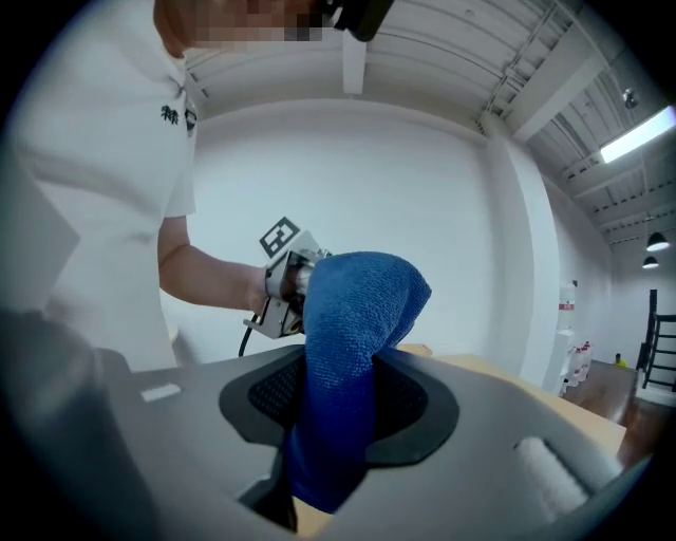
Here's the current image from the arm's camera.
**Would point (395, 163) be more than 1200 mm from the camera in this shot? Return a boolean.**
False

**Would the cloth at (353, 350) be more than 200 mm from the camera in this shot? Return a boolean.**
False

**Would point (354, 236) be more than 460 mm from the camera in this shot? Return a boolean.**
True

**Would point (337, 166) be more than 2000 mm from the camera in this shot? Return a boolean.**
False

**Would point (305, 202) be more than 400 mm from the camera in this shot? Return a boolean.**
True

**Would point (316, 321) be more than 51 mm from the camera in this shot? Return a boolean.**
True

